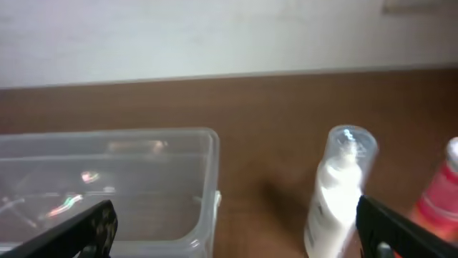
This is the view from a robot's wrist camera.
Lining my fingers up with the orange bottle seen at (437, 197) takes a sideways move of 6 inches to the right.
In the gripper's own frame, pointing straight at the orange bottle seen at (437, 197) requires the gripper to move down.
